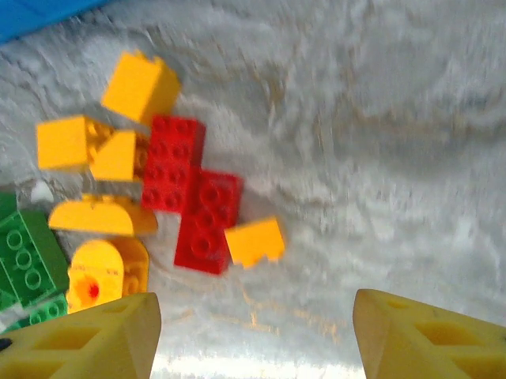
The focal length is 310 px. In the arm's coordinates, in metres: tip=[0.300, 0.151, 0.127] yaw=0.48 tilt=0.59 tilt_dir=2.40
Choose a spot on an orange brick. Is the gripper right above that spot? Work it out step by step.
Orange brick: at (254, 241)
Where the gripper would land: (294, 261)
Error right in the image ≈ -0.019 m
Error up in the image ≈ 0.015 m
Image right, in the arm's axes = (cos(yaw), sin(yaw)) = (cos(0.48), sin(0.48)) = (0.887, 0.462)
Image up, in the arm's axes = (-sin(yaw), cos(yaw)) = (-0.462, 0.887)
Move = error right · image right + error up · image up = -0.019 · (0.887, 0.462) + 0.015 · (-0.462, 0.887) = (-0.024, 0.005) m
New position = tip + move = (0.300, 0.151) + (-0.024, 0.005) = (0.276, 0.156) m
Length of the move = √((-0.024)² + 0.005²) = 0.025 m
Lined up (within 0.02 m)? 0.025 ≥ 0.02, so no
